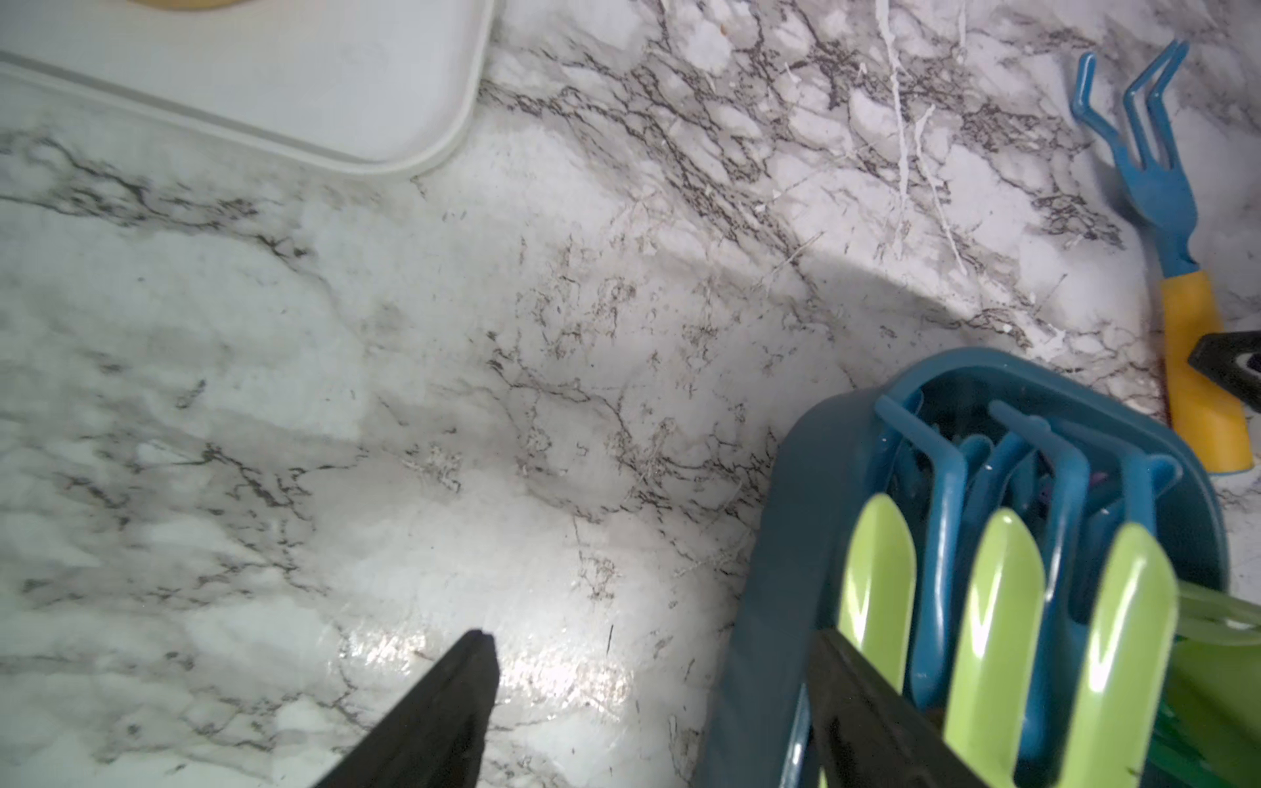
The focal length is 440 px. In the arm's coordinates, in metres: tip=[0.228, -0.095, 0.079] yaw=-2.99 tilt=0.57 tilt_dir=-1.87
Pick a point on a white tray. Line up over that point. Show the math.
White tray: pixel (335, 83)
Where the gripper would land: (592, 554)
Gap right in the picture ≈ -0.086 m
Gap up in the picture ≈ 0.153 m
Picture right, in the arm's axes = (cos(yaw), sin(yaw)) = (cos(-2.99), sin(-2.99)) = (-0.989, -0.151)
Picture up, in the arm's axes = (-sin(yaw), cos(yaw)) = (0.151, -0.989)
Move = gap right × picture right + gap up × picture up = -0.086 × (-0.989, -0.151) + 0.153 × (0.151, -0.989) = (0.108, -0.138) m
Target = tip + move = (0.228, -0.095) + (0.108, -0.138) = (0.336, -0.233) m
Length of the move = √(0.108² + (-0.138)²) = 0.175 m
Lined up to begin with (within 0.02 m)? 0.175 ≥ 0.02, so no
